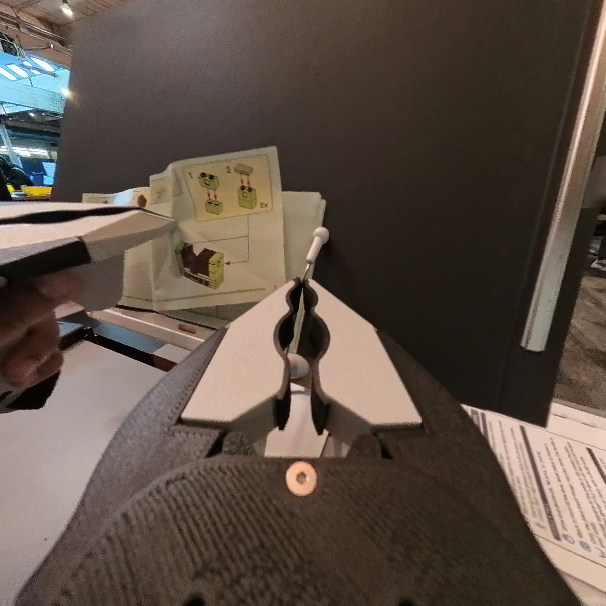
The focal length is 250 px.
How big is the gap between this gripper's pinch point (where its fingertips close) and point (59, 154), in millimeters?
342

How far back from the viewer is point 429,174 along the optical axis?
0.468 feet

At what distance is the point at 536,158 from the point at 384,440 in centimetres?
15.3

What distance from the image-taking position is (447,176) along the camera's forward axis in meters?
0.139

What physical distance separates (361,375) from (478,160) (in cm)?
13.4

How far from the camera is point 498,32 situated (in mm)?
130

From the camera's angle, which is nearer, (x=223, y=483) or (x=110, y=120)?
(x=223, y=483)

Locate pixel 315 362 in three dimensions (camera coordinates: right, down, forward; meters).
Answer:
(0.008, 0.039, 0.166)

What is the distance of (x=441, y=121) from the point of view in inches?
5.52

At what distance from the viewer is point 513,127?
12.8 cm

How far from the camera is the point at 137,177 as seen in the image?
0.748 feet

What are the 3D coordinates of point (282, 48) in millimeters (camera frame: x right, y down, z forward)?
(-14, -177, 177)

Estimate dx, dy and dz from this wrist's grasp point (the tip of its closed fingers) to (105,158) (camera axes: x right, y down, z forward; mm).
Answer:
(-194, -127, 97)

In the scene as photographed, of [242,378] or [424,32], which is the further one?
[424,32]

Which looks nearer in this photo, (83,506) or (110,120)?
(83,506)

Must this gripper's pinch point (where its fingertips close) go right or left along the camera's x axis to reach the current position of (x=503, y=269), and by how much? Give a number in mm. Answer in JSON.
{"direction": "right", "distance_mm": 102}

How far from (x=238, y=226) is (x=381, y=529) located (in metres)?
0.172

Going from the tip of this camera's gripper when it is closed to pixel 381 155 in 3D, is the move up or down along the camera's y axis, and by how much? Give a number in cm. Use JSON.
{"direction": "up", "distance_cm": 7.4}

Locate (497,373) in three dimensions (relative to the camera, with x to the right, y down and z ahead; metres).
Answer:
(0.099, 0.036, 0.130)

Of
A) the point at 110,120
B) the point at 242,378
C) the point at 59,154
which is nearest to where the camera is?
the point at 242,378

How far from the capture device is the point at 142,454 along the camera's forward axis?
57 millimetres

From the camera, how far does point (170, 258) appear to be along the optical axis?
0.635 feet

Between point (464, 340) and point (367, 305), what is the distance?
0.054 metres

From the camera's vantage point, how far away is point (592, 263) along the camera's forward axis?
10.786ft

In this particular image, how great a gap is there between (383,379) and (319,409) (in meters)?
0.021

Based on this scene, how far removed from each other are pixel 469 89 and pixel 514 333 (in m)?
0.130

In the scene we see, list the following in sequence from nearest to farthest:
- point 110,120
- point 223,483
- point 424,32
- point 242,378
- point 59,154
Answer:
1. point 223,483
2. point 242,378
3. point 424,32
4. point 110,120
5. point 59,154
